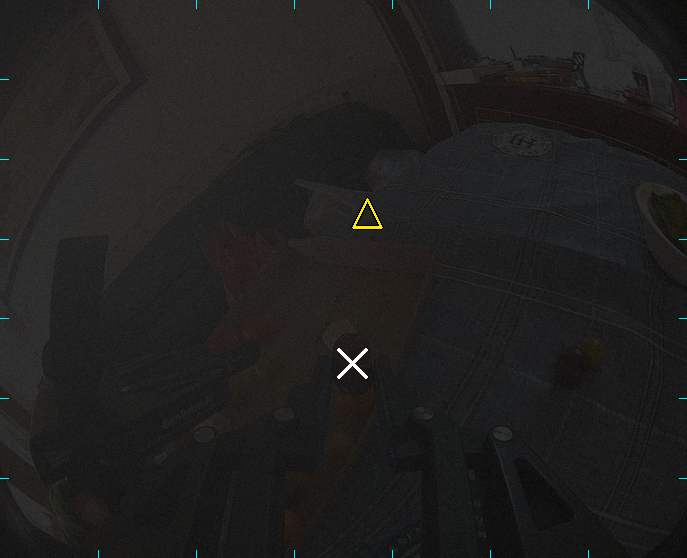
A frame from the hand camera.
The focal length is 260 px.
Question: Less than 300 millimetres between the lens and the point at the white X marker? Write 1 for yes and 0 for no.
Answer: 1

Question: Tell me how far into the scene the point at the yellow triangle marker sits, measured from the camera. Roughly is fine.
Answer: 388 millimetres

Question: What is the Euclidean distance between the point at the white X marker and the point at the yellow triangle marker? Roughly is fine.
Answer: 309 millimetres

